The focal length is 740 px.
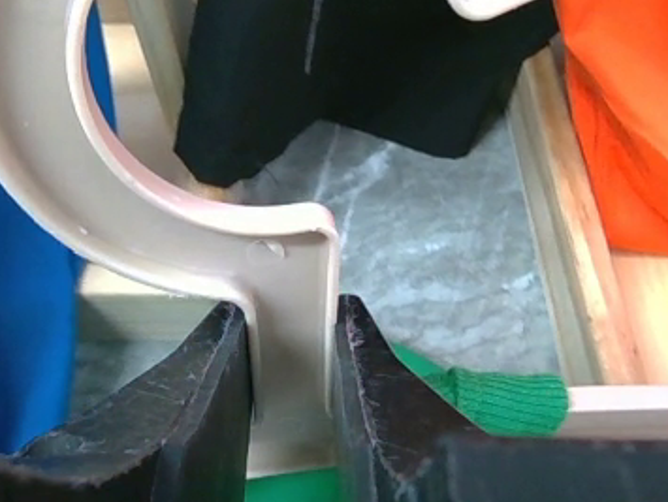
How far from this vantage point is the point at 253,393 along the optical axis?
0.438 feet

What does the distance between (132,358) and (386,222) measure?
148 millimetres

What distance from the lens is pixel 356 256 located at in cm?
38.7

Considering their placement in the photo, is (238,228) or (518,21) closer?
(238,228)

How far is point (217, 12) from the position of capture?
0.30 metres

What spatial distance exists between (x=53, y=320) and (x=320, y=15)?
18.1 cm

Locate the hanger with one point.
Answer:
(8, 38)

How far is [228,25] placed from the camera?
30.0 cm

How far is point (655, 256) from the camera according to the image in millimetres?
372

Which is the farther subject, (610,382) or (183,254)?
(610,382)

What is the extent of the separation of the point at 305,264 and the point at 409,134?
31.2 cm

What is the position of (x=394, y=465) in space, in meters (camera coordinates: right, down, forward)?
(0.005, 0.019, 0.067)

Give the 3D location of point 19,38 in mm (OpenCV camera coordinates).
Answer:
(-38, -26, 87)

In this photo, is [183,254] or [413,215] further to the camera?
[413,215]

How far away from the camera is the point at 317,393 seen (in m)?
0.14

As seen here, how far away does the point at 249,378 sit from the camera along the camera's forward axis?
13.4 cm

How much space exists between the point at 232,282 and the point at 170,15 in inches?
9.02

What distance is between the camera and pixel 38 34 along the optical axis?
8.8 cm
